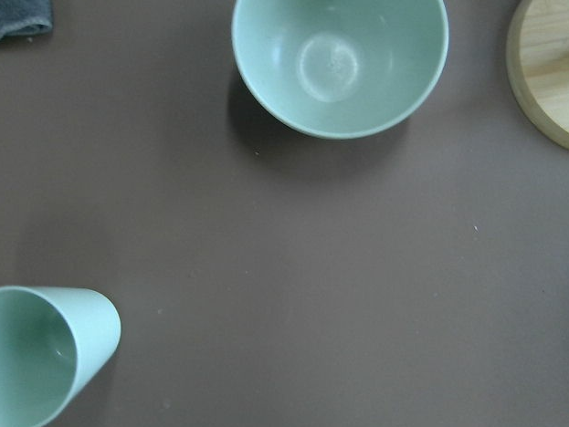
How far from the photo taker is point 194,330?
0.31 metres

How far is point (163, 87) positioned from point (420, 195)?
21.3 cm

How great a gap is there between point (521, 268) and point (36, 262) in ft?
1.19

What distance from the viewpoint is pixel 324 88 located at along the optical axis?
31.2cm

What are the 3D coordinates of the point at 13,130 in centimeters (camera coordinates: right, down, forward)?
(-20.9, -6.4, 32.3)

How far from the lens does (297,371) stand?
309mm

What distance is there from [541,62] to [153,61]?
11.45 inches

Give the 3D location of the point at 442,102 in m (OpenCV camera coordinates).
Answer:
(0.120, -0.084, 0.320)

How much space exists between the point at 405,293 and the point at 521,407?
11.6cm

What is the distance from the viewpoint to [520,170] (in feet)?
1.04

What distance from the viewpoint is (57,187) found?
1.050ft

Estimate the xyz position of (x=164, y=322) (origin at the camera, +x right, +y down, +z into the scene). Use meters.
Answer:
(-0.088, 0.081, 0.312)

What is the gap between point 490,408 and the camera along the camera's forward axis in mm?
306

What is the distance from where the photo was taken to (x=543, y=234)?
1.029ft

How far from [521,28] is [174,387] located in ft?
1.21

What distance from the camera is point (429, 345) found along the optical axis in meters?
0.31

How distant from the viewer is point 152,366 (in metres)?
0.31

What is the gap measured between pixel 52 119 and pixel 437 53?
0.28 metres
